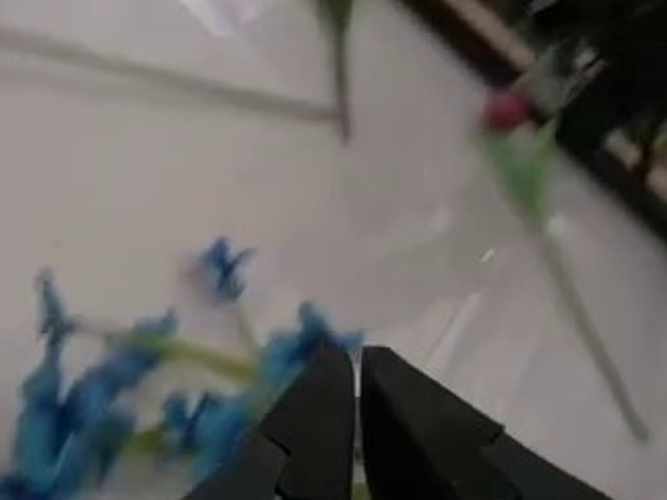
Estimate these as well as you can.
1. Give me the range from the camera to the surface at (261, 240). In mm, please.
366 mm
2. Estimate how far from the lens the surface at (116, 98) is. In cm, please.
37.1 cm
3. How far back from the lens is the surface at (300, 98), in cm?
47.7 cm
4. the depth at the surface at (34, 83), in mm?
342 mm
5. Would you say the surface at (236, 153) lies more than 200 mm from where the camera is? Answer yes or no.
yes
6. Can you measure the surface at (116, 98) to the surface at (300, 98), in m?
0.147 m
